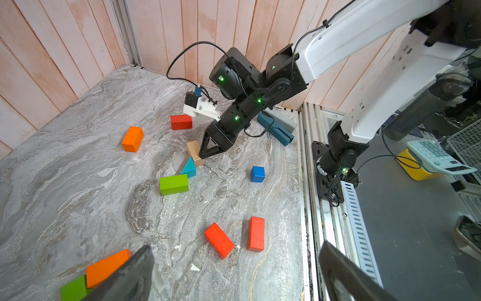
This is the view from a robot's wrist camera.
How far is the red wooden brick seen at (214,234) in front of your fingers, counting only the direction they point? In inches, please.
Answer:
7
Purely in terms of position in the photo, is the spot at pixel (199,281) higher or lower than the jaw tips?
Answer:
lower
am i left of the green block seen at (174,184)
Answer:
no
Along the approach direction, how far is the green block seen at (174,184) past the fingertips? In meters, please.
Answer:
0.24
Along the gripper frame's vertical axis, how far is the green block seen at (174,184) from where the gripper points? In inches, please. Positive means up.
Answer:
-5
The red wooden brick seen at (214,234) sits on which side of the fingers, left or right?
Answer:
left
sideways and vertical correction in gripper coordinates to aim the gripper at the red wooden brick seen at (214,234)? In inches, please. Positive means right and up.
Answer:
[-2, -8]
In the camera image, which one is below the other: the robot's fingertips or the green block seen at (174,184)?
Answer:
the robot's fingertips
